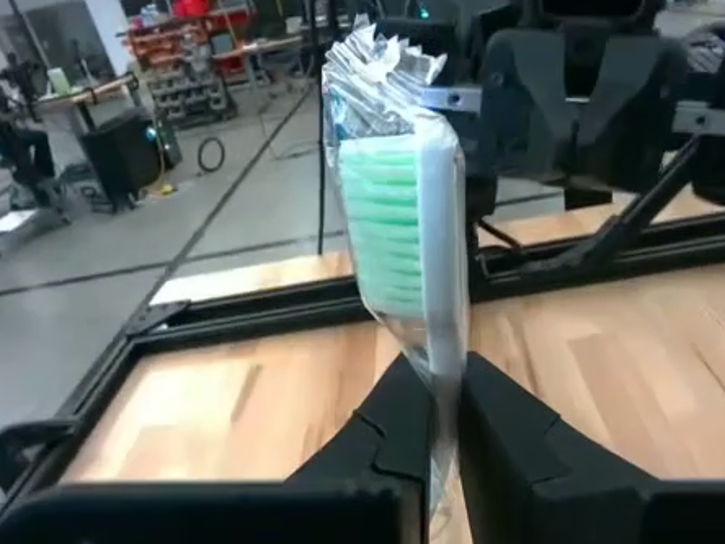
Operator: What's the camera depth reading for the surface at 464,366? Reply in plain English.
Robot: 3.6 inches, roughly.
Operator: Tell me how far into the scene the surface at 471,383 sits, measured from the camera. Reply in plain English.
Robot: Somewhere near 3.4 inches.
Operator: Tell me the distance from the viewpoint to the surface at 637,267. Reply in plain English.
Robot: Its depth is about 22.4 inches.
